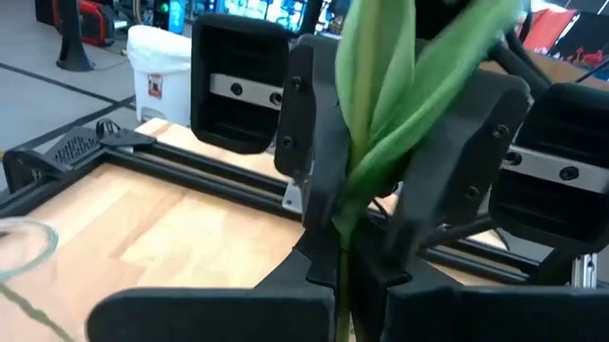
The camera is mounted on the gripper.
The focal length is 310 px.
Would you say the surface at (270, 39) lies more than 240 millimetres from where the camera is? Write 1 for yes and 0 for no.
0
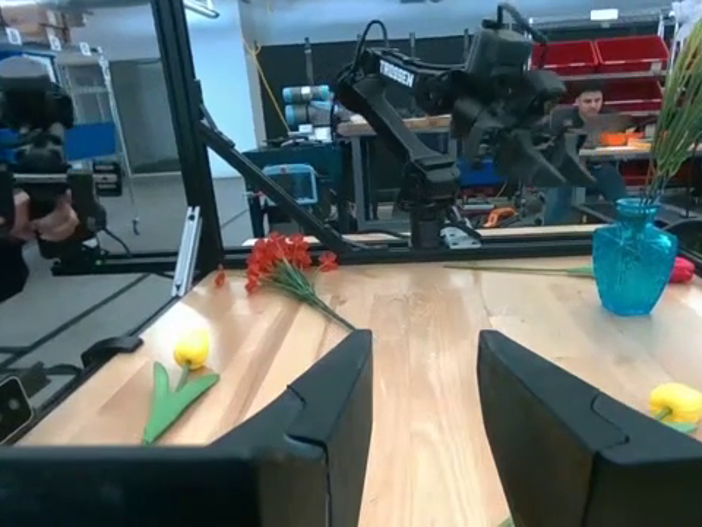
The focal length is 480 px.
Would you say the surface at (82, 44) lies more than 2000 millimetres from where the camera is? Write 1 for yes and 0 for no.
1
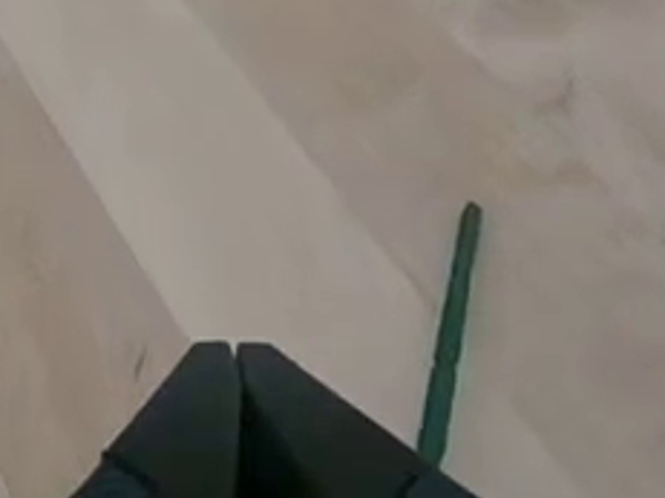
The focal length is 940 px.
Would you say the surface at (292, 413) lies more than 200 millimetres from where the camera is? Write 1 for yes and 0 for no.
0
